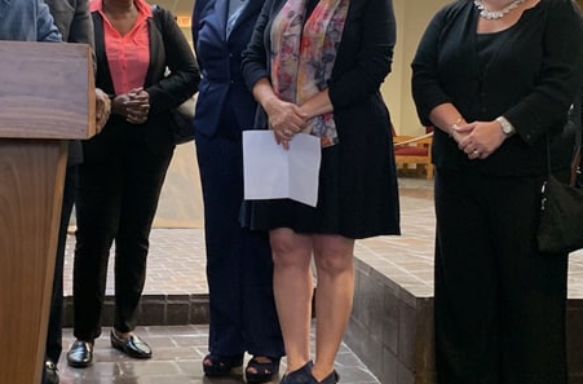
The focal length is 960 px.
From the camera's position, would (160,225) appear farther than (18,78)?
Yes

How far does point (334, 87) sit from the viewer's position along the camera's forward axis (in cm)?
289

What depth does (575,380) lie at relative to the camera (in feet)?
10.3

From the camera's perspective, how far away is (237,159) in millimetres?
3323

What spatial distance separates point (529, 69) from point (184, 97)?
128 centimetres

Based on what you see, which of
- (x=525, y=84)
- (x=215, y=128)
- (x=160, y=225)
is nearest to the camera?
(x=525, y=84)

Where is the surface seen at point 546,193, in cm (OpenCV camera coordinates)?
(73, 0, 281)

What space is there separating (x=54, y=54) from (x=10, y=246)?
0.40m

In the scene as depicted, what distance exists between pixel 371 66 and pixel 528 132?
0.50 metres

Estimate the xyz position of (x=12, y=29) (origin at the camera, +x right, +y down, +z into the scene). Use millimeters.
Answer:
(-695, -405, 2368)

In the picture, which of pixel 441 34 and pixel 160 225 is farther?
pixel 160 225

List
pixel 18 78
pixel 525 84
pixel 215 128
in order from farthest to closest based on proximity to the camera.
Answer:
1. pixel 215 128
2. pixel 525 84
3. pixel 18 78

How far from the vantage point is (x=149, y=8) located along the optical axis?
11.7 ft

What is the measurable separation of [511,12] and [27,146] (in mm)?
1557

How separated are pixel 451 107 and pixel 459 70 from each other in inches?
4.8

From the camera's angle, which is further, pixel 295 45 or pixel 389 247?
pixel 389 247

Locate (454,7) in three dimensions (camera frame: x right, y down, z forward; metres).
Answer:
(0.50, -0.57, 2.99)

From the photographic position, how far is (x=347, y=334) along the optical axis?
4070 millimetres

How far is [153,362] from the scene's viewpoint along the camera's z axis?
12.0 ft

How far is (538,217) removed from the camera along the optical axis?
2.84 m

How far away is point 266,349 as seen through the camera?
3.42 metres

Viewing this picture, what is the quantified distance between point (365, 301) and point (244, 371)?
607 millimetres

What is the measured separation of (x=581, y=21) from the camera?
2800mm
